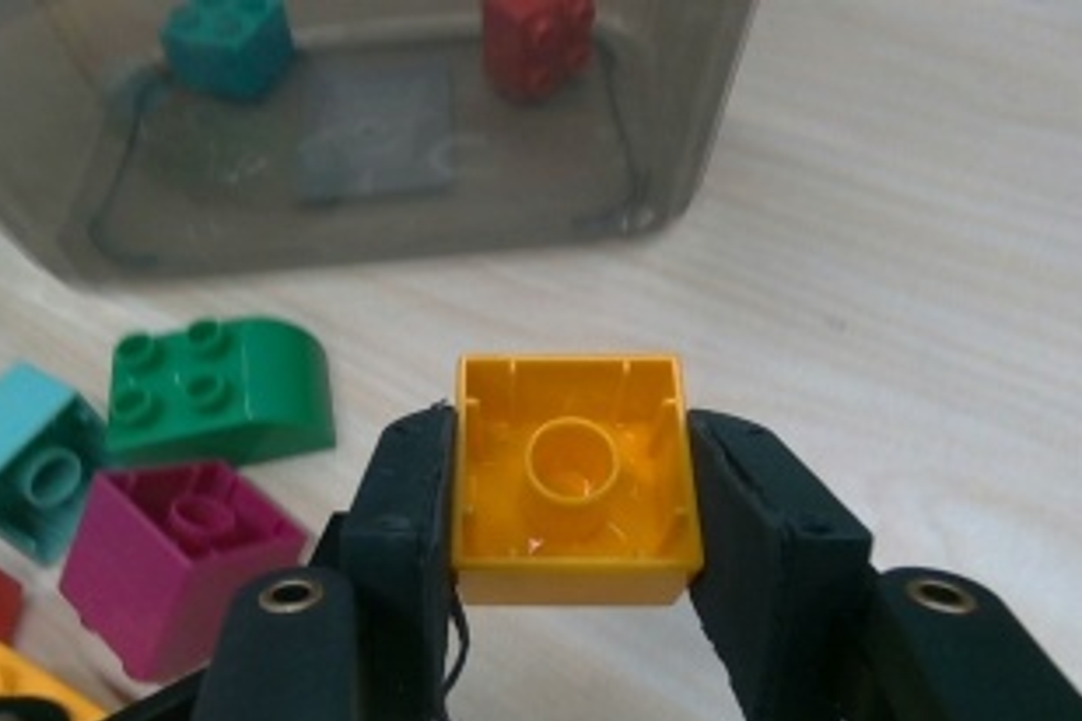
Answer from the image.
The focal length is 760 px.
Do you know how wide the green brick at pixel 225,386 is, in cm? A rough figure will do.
3 centimetres
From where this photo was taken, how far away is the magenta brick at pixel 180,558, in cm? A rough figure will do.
14 centimetres
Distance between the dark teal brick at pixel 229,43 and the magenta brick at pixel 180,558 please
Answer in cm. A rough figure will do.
10 centimetres
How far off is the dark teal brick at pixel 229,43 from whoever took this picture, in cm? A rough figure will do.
16 centimetres
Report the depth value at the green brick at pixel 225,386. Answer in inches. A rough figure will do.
7 inches
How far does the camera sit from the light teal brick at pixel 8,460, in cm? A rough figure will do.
15 centimetres
